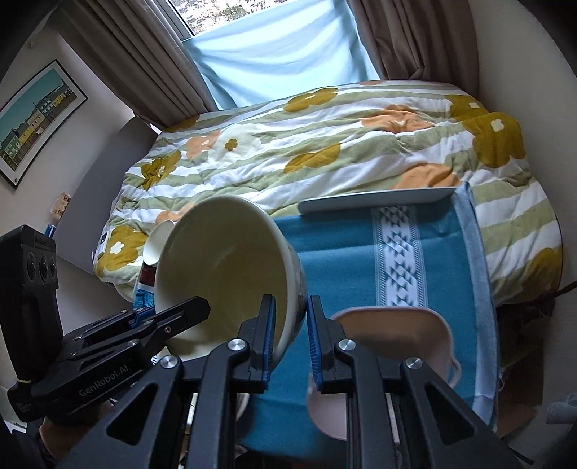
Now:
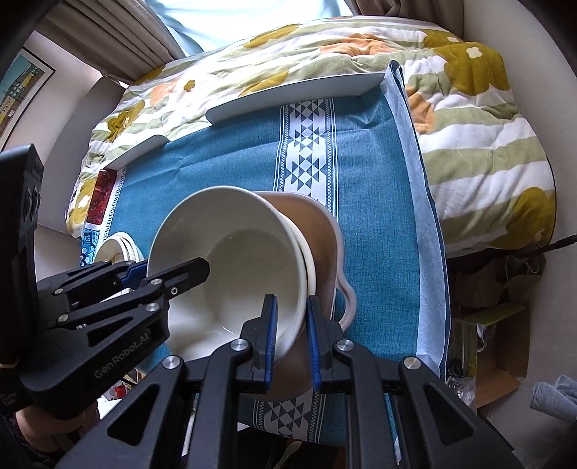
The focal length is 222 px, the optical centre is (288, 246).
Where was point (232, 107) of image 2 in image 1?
[323, 204]
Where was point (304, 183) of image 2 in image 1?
[401, 286]
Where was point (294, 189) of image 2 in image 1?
[394, 291]
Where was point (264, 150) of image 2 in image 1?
[362, 252]
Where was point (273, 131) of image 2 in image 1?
[368, 234]
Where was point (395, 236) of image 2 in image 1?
[462, 323]
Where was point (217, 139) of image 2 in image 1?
[311, 232]
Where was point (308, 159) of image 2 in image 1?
[402, 265]
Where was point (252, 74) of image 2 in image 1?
[299, 142]
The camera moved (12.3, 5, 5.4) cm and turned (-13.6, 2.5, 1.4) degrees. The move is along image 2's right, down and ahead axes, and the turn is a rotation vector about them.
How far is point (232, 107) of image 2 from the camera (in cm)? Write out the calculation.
Same point in image 1: (323, 204)
Lens distortion: too large to triangulate
Depth by eye ≈ 26.6 cm
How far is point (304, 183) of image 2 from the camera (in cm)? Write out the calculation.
Same point in image 1: (401, 286)
Lens distortion: too large to triangulate
Depth by eye ≈ 22.4 cm
